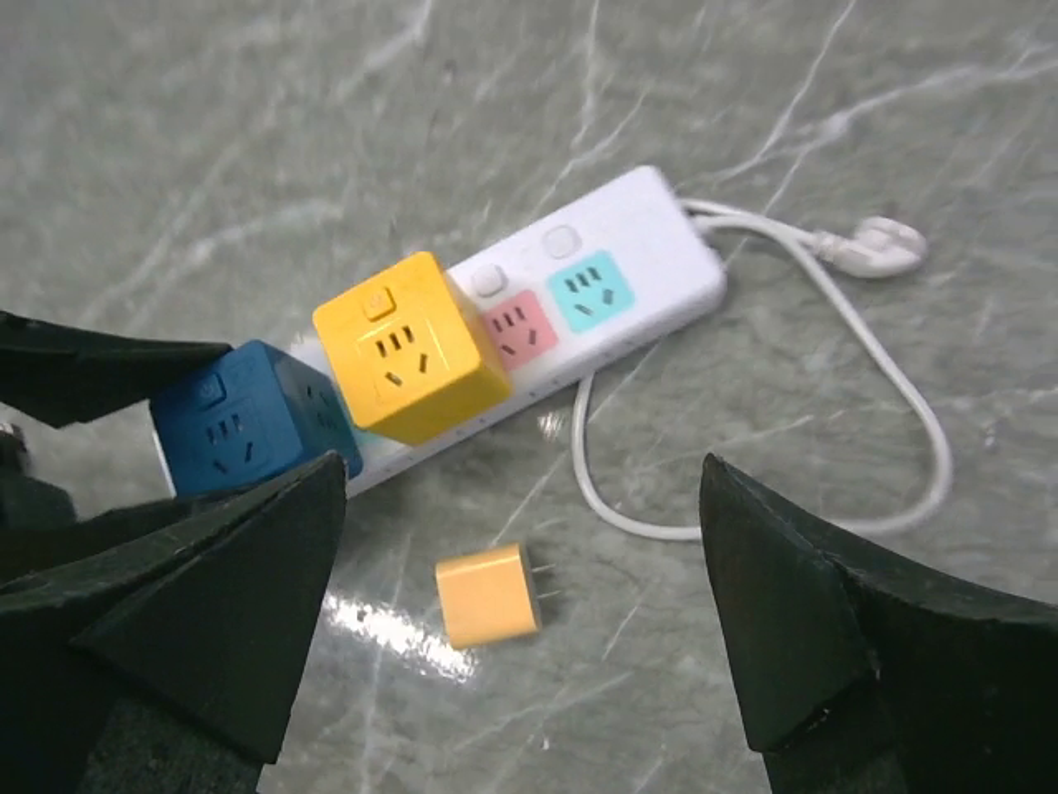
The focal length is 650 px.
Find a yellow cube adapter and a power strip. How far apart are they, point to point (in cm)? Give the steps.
Yellow cube adapter: at (414, 356), depth ≈ 26.4 cm
Power strip: at (615, 272), depth ≈ 31.8 cm
Offset across the image ≈ 9.8 cm
Depth offset = 31.8 - 26.4 = 5.4 cm
Distance = √(offset across the image² + depth offset²) = √(9.8² + 5.4²) = 11.2 cm
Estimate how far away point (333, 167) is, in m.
0.40
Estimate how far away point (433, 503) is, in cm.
34.5
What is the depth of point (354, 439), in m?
0.32
